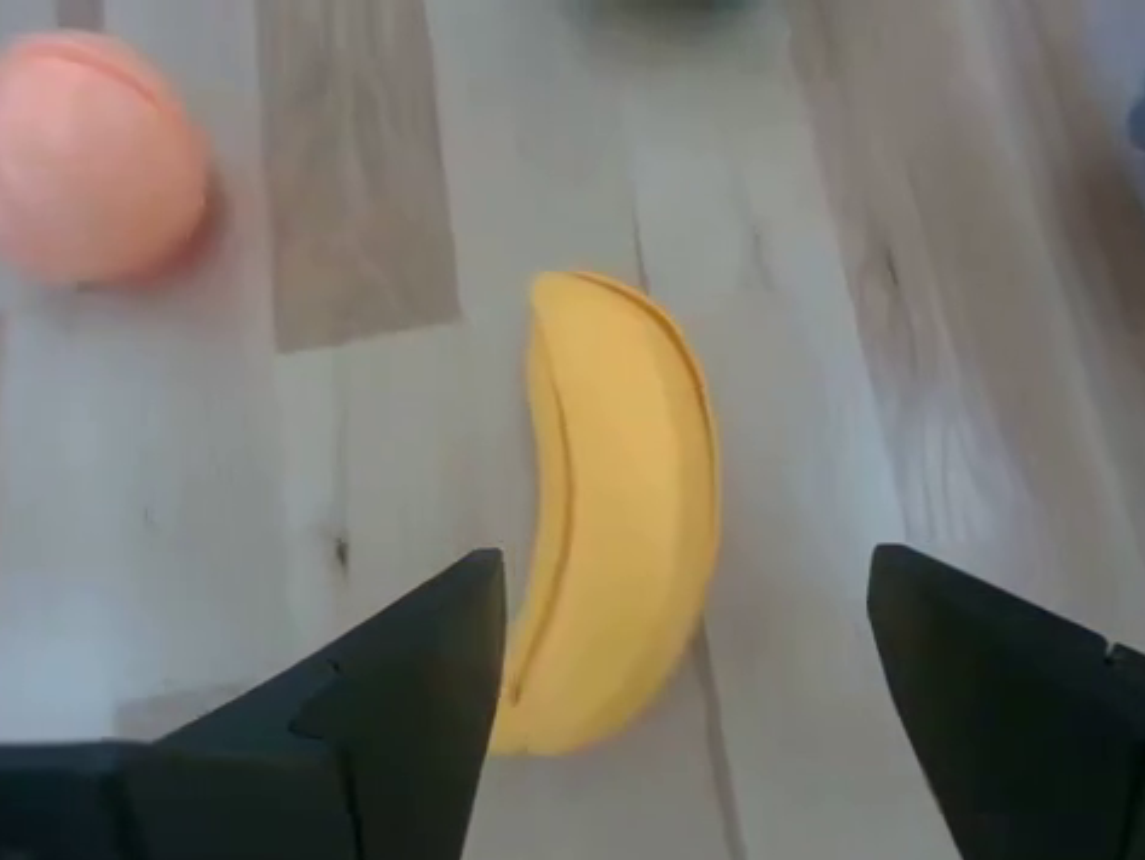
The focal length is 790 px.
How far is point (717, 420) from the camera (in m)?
0.171
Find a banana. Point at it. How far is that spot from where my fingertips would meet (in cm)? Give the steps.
Where the fingertips would meet: pixel (691, 574), depth ≈ 10.9 cm
Banana: pixel (625, 546), depth ≈ 13.8 cm
Ahead = object depth - fingertip depth = 13.8 - 10.9 = 2.9 cm
Right of the fingertips ≈ -0.9 cm
Down from the fingertips ≈ 0.0 cm
Total distance = √(ahead² + right² + down²) = √(2.9² + (-0.9)² + 0.0²) = 3.0 cm
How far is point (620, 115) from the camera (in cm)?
18.8
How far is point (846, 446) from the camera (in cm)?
16.7
